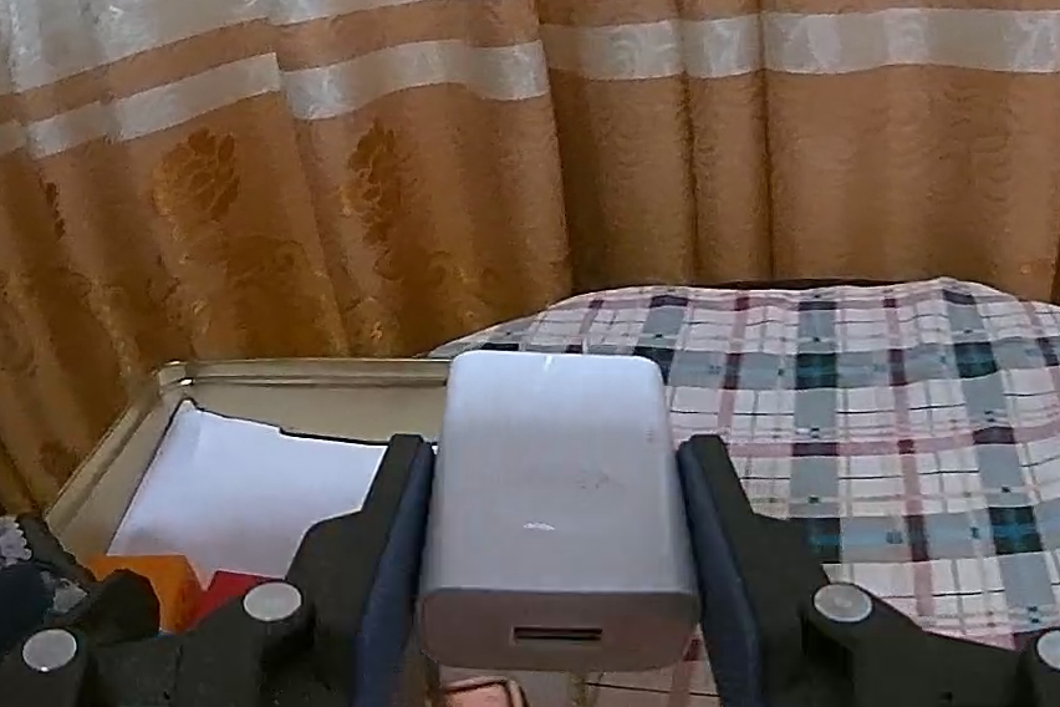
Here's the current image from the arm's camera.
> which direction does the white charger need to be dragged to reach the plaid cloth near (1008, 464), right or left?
right
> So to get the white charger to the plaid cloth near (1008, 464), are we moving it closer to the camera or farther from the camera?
farther
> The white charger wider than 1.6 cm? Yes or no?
yes
